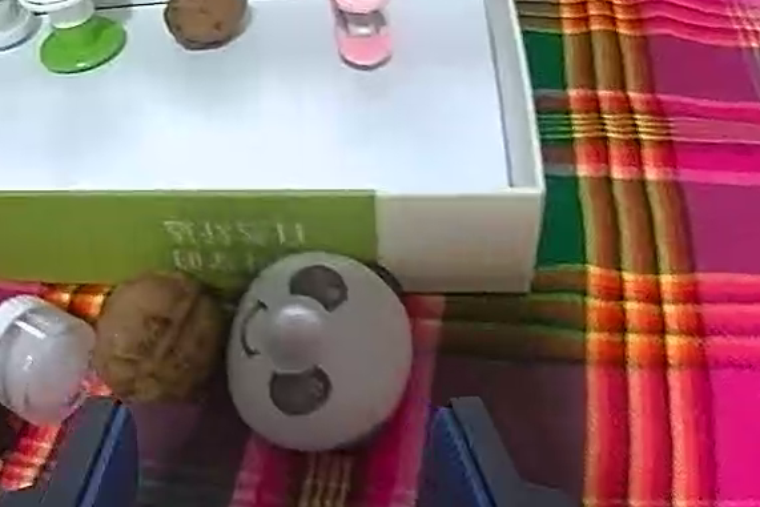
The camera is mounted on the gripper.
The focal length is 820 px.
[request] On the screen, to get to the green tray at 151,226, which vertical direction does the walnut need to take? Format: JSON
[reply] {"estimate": "up"}
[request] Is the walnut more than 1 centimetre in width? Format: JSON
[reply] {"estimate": true}
